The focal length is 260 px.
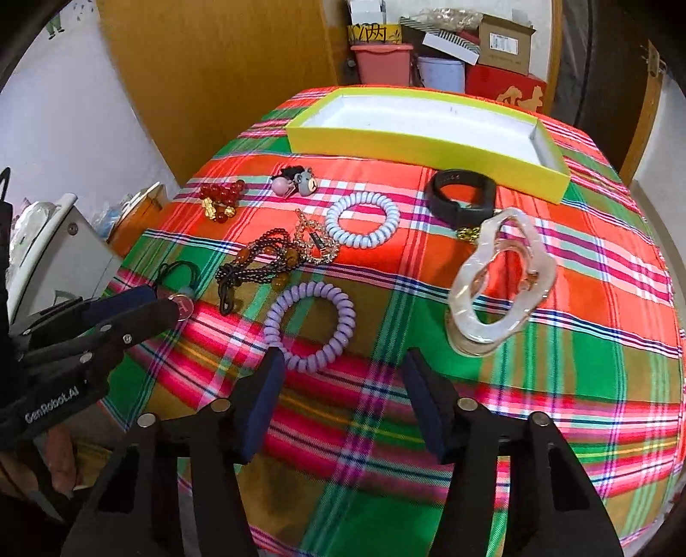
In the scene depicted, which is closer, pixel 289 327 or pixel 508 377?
pixel 508 377

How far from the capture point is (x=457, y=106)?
10.24 inches

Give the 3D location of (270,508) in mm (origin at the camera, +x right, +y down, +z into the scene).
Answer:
(-35, 110, 93)

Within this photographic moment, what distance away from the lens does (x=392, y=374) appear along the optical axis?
0.413 ft

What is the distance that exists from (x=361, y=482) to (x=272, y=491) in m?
0.045

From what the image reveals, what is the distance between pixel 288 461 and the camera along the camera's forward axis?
0.107m

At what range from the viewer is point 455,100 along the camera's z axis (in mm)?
256

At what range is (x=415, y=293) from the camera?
14.9 centimetres

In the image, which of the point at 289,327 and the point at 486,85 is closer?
the point at 289,327

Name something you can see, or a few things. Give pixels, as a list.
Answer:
- pink-ball hair tie (294, 182)
- white coil tie (362, 225)
- purple coil tie (309, 326)
- dark bead necklace (266, 262)
- red bead bracelet (219, 199)
- black band (461, 195)

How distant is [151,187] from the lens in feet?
2.219

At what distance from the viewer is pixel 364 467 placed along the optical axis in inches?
4.02

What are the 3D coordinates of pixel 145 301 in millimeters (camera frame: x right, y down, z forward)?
(-137, 10, 148)

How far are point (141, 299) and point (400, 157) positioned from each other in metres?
0.243

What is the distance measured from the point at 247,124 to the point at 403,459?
0.969 m

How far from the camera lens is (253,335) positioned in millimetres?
149

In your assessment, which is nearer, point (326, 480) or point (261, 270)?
point (326, 480)

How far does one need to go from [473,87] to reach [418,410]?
1.198 meters
